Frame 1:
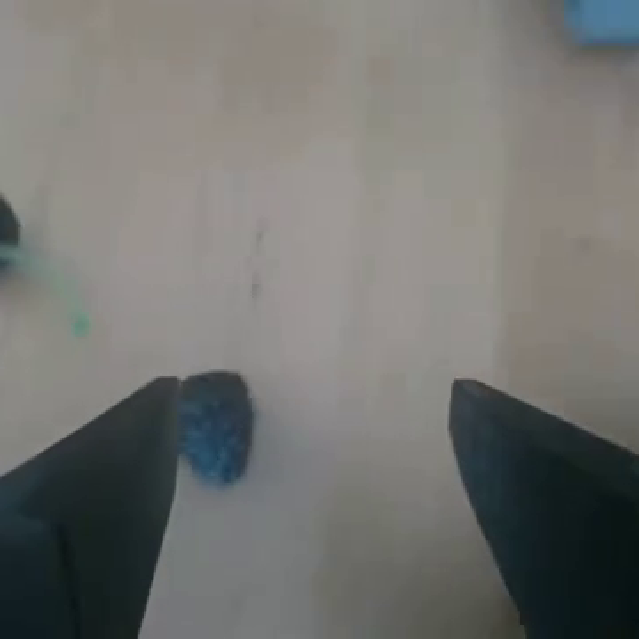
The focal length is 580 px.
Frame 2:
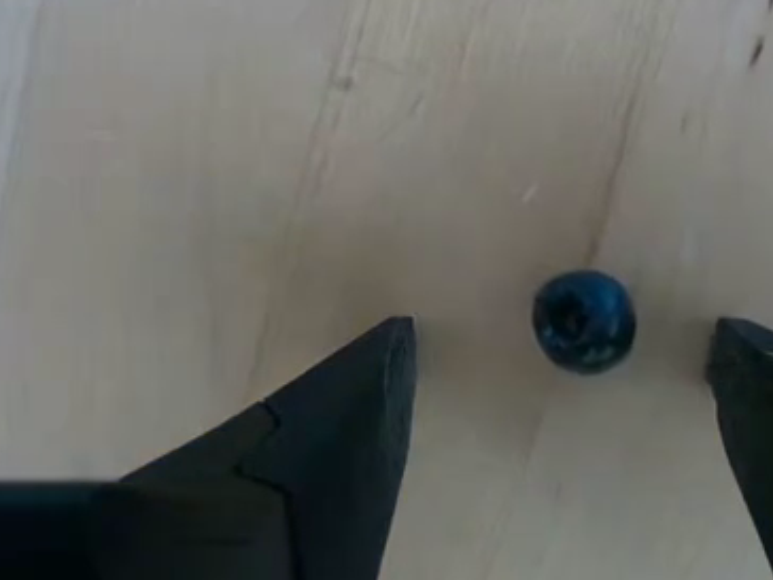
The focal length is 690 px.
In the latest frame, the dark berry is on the right.
